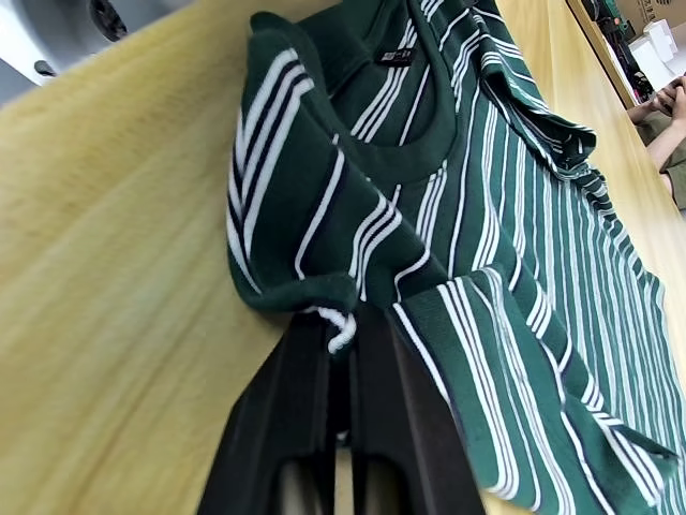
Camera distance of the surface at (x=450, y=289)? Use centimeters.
About 12.0 cm from the camera.
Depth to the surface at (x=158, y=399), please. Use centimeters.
The depth is 7.6 cm.
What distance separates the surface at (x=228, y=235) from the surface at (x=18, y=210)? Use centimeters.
That's roughly 4.4 cm.
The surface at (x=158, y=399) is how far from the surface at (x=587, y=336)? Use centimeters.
Looks like 26.2 cm.
